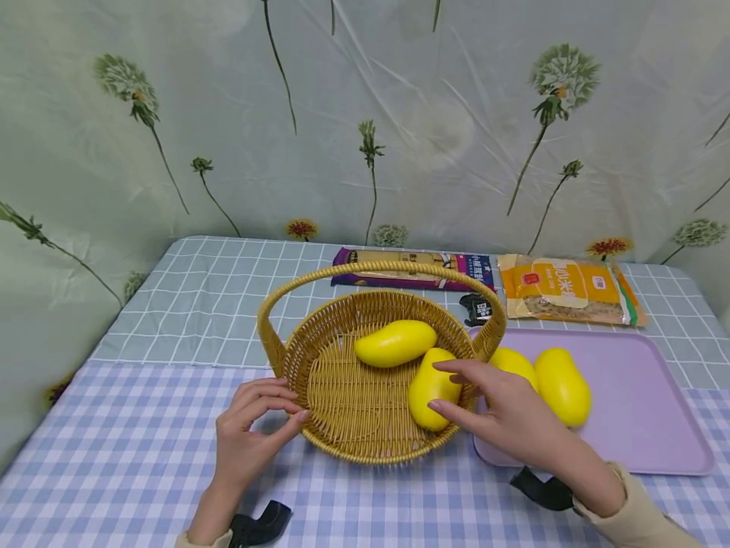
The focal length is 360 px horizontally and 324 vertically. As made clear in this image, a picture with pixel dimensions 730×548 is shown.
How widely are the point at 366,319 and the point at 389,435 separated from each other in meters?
0.189

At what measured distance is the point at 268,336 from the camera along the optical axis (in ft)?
1.256

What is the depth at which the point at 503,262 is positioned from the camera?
654mm

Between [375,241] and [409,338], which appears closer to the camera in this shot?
[409,338]

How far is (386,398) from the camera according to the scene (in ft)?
1.627

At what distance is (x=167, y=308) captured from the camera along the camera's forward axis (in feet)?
2.051

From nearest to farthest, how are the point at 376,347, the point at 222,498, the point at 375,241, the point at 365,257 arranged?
the point at 222,498, the point at 376,347, the point at 365,257, the point at 375,241

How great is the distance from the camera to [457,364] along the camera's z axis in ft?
1.180

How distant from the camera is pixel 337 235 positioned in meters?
0.741

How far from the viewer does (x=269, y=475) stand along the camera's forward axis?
0.446 m

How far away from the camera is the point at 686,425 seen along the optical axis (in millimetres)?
442

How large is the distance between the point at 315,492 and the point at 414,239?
1.631 feet

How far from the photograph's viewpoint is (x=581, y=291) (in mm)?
571

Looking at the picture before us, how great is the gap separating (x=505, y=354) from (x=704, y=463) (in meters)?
0.272

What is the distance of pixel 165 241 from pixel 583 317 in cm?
80.6

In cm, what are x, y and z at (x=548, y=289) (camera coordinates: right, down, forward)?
(31.0, 2.9, 57.9)

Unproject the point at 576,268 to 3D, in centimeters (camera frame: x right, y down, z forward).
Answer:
(37.6, -1.1, 60.4)

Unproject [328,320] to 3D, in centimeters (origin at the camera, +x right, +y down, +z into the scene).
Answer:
(-5.4, 7.8, 54.3)

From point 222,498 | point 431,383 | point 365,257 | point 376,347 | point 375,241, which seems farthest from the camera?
point 375,241

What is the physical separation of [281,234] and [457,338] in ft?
1.500

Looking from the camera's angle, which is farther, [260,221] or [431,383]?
[260,221]

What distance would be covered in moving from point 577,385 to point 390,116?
48.4cm
